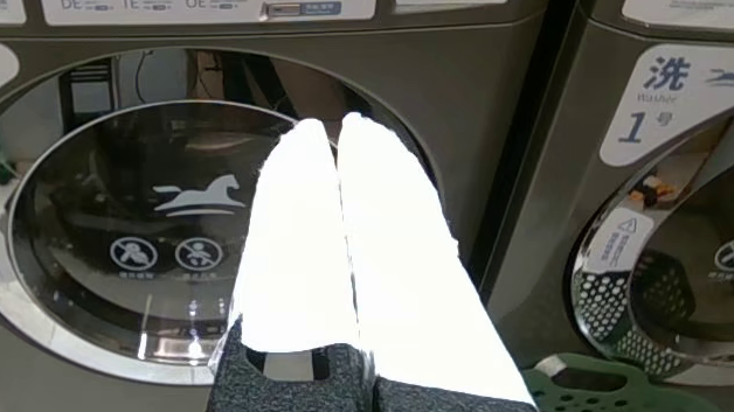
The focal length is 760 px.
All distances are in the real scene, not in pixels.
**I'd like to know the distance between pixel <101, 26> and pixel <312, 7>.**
7.1 in.

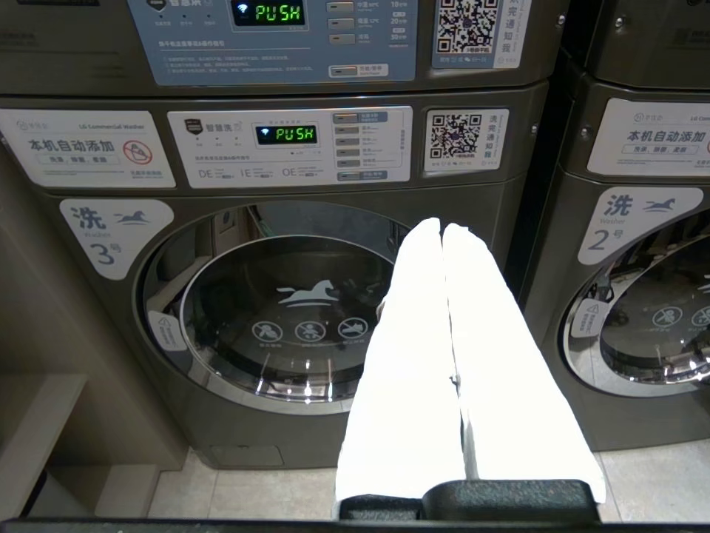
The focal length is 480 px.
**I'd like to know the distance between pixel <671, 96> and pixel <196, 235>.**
24.9 in.

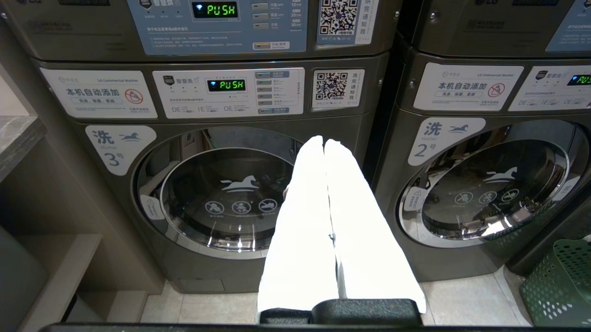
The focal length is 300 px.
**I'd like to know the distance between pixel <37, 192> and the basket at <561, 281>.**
63.2 in.

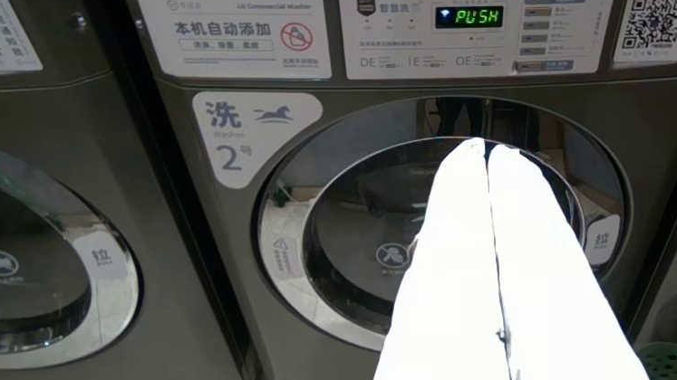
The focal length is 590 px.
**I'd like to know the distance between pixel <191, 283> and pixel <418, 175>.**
17.1 in.

